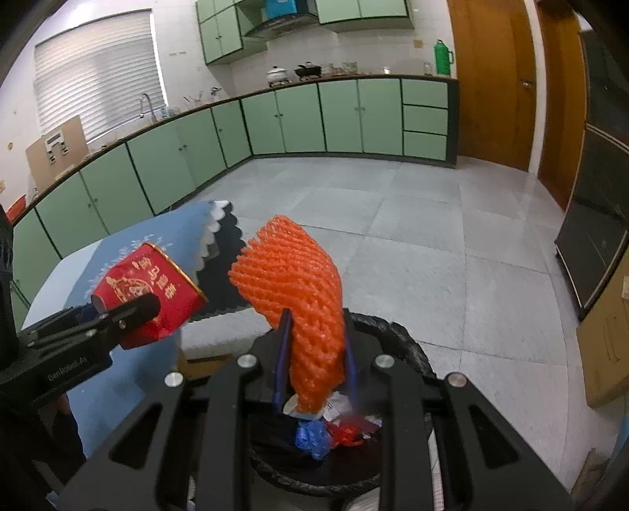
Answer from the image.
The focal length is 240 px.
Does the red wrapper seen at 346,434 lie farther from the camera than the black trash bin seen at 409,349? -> Yes
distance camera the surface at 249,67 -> 223.0 centimetres or so.
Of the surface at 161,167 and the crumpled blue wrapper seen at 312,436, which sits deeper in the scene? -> Looks like the surface at 161,167.
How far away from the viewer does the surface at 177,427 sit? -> 4.6 centimetres or so.
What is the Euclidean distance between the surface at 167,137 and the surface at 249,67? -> ~160.7 centimetres
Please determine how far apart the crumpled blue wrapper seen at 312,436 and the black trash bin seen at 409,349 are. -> 29.2 centimetres or so.
